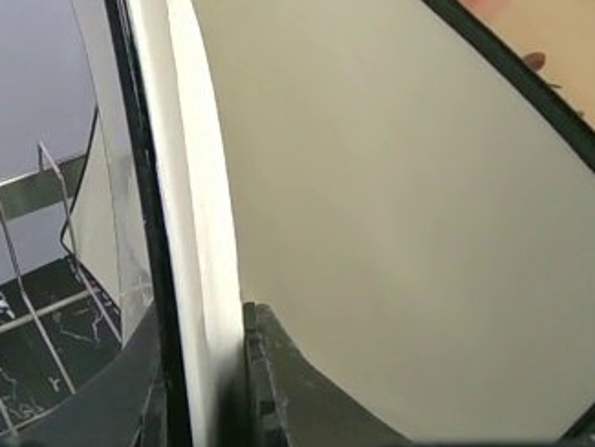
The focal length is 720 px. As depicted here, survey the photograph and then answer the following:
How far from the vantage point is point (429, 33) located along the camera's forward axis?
0.149 meters

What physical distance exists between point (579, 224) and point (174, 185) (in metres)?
0.072

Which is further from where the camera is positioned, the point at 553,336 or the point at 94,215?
the point at 94,215

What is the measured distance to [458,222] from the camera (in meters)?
0.148

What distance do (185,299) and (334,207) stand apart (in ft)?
0.268

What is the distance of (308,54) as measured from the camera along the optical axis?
0.173m

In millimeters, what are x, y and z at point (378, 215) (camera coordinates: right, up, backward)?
(18, 2, -164)

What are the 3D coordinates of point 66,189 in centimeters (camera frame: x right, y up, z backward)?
(-11.5, 1.7, -34.8)

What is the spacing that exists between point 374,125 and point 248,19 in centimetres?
4.8

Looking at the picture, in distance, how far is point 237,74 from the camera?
7.44 inches

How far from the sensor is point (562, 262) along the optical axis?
13.0 cm

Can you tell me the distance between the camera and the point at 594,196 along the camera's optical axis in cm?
12.4

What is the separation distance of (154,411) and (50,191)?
282mm

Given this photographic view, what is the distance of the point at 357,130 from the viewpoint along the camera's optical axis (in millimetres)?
166

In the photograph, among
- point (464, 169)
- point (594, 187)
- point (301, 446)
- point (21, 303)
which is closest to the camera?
point (301, 446)

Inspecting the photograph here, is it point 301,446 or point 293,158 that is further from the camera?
point 293,158

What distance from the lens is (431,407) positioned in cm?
15.8

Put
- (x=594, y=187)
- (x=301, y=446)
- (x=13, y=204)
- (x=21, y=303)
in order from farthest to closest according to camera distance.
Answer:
(x=21, y=303) > (x=13, y=204) > (x=594, y=187) > (x=301, y=446)

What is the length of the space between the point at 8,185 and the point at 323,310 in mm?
210

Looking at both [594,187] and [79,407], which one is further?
[594,187]

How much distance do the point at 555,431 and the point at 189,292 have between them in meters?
0.080

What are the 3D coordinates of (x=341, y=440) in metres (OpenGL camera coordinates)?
(0.005, -0.023, -0.078)

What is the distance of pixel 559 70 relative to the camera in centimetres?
26.1
